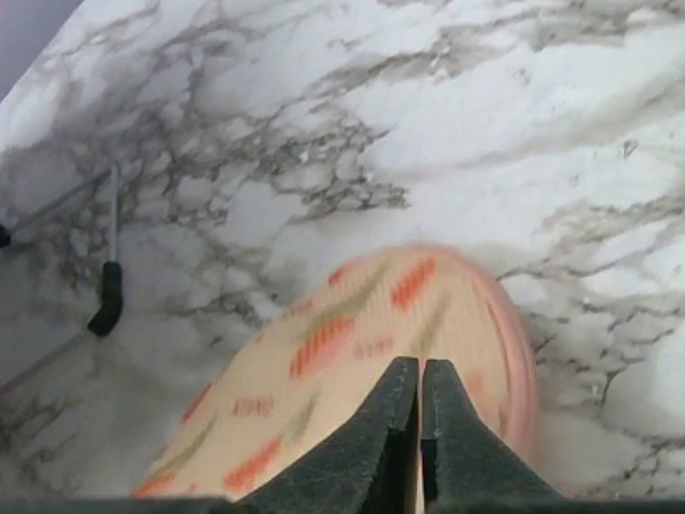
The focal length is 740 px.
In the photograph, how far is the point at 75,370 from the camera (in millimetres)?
421

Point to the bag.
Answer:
[356,336]

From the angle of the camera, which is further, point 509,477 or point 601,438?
point 601,438

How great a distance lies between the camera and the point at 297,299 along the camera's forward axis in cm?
34.8

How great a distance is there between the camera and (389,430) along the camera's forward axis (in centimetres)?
10.2

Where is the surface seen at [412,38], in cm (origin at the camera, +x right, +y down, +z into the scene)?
(4.1, -12.3, 41.6)

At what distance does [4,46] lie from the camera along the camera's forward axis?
784 millimetres

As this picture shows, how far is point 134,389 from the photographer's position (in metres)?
0.38

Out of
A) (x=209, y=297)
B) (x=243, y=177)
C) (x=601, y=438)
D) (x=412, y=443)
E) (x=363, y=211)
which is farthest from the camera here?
(x=243, y=177)

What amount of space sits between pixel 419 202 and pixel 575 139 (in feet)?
0.25

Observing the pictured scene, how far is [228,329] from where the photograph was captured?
36.6 centimetres

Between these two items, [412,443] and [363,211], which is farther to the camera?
[363,211]

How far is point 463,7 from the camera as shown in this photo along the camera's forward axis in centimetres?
40.3

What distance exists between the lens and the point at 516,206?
0.988ft

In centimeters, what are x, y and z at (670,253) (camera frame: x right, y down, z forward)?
(11.6, -0.1, 24.6)

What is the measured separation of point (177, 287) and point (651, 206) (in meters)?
0.25

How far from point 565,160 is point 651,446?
132mm

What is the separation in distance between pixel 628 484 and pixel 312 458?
0.508 feet
